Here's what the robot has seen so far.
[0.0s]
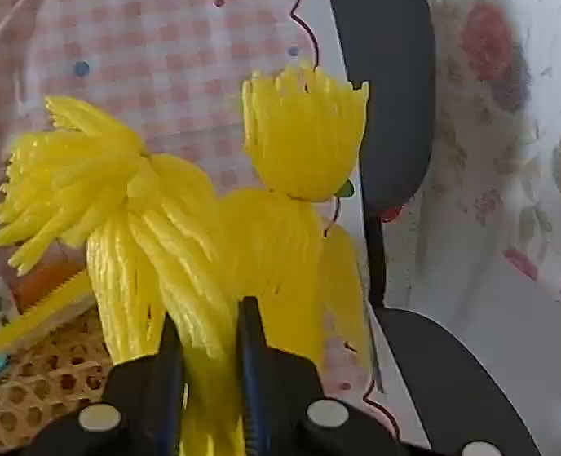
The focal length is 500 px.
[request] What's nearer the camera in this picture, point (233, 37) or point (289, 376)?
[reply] When point (233, 37) and point (289, 376) are compared by distance to the camera, the closer is point (289, 376).
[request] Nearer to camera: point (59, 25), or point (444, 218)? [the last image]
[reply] Depth-wise, of point (59, 25) and point (444, 218), the nearer is point (59, 25).
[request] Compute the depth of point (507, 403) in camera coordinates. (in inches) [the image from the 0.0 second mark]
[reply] Point (507, 403) appears at a camera distance of 14.2in.
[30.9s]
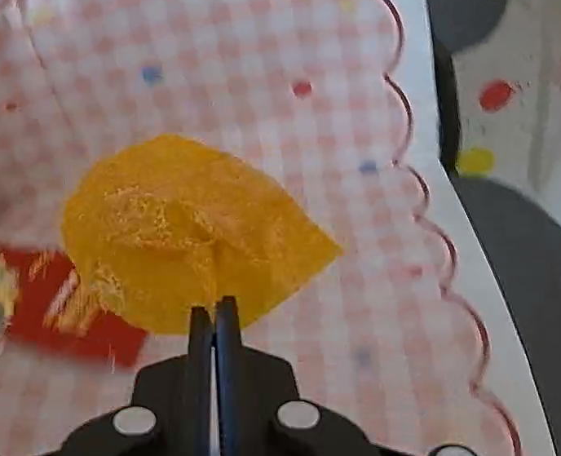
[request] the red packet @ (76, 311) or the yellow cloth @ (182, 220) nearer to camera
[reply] Between the red packet @ (76, 311) and the yellow cloth @ (182, 220), the lens is nearest to the yellow cloth.
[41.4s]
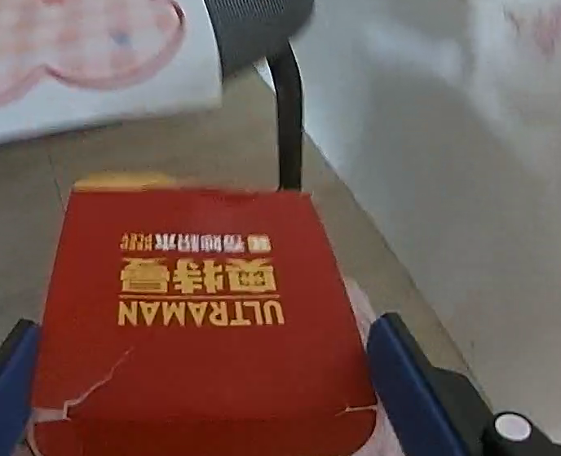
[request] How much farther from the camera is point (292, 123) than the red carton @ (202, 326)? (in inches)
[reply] The extra depth of point (292, 123) over the red carton @ (202, 326) is 9.5in.
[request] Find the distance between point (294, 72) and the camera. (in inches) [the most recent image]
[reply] Seen from the camera, point (294, 72) lies at a depth of 13.0in.
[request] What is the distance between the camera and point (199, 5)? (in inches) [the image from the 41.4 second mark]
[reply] The depth of point (199, 5) is 11.5in.
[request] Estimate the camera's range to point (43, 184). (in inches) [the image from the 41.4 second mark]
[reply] Looking through the camera, point (43, 184) is about 30.7in away.
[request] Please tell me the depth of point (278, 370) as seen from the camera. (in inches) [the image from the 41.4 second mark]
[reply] Seen from the camera, point (278, 370) lies at a depth of 4.3in.
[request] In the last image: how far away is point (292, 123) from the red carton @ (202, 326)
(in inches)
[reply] Going straight from the red carton @ (202, 326) to point (292, 123) covers 10.3in.
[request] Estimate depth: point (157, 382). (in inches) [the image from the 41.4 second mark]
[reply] The depth of point (157, 382) is 4.0in.
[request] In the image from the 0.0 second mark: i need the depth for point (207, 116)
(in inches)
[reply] From where the picture was taken, point (207, 116) is about 17.5in away.
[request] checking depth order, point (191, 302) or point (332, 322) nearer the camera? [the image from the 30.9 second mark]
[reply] Looking at point (191, 302) and point (332, 322), what sits nearer the lens is point (191, 302).
